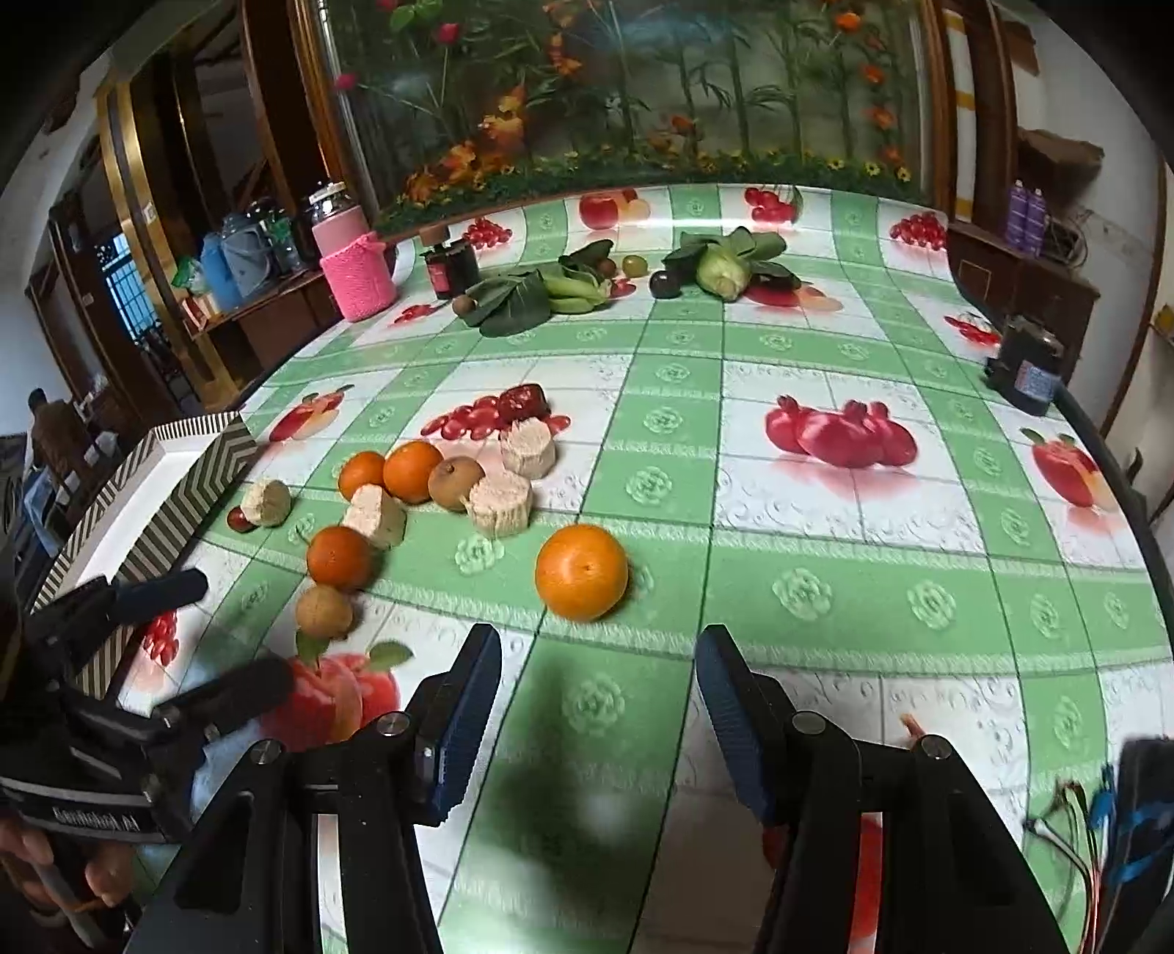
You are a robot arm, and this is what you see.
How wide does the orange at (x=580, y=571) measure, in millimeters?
33 mm
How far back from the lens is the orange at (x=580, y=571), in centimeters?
14.9 cm
